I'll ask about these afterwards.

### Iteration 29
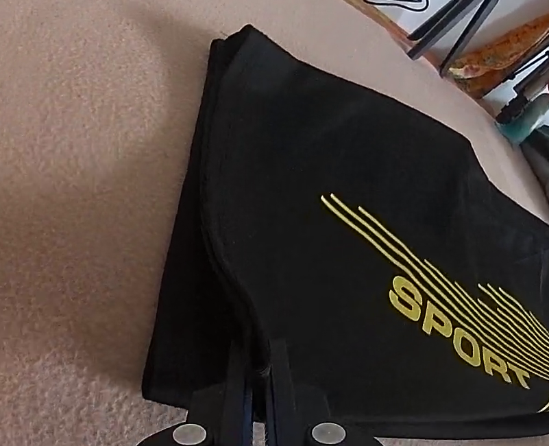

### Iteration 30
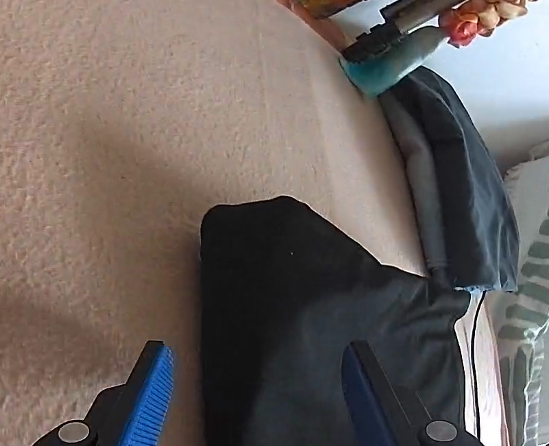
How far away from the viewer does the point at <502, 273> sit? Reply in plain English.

In this image, the depth of the point at <502, 273> is roughly 424 millimetres.

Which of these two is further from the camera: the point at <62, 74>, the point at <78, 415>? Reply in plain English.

Of the point at <62, 74> and the point at <78, 415>, the more remote from the camera is the point at <62, 74>.

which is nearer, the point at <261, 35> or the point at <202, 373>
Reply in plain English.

Between the point at <261, 35> and the point at <202, 373>, the one that comes first in depth is the point at <202, 373>.

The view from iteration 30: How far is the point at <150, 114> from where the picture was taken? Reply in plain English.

The depth of the point at <150, 114> is 161 millimetres.

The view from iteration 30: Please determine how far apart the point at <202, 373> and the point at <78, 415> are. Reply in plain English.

As the crow flies, the point at <202, 373> to the point at <78, 415> is 52 millimetres.

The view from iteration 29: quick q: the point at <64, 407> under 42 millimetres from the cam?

nope

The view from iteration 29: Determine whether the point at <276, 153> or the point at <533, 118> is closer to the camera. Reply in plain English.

Comparing the point at <276, 153> and the point at <533, 118>, the smaller distance from the camera belongs to the point at <276, 153>.

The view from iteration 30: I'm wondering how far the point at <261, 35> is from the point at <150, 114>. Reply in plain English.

The point at <261, 35> lies at a distance from the point at <150, 114> of about 145 millimetres.

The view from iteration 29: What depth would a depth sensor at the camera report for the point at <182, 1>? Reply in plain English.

The scene depth at the point at <182, 1> is 251 millimetres.

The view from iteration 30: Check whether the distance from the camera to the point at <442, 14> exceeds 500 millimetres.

nope

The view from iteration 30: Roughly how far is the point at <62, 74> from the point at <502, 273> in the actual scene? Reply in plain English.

The point at <502, 273> lies at a distance from the point at <62, 74> of about 456 millimetres.

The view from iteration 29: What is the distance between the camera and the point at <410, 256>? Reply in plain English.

As far as I can tell, the point at <410, 256> is 209 millimetres from the camera.

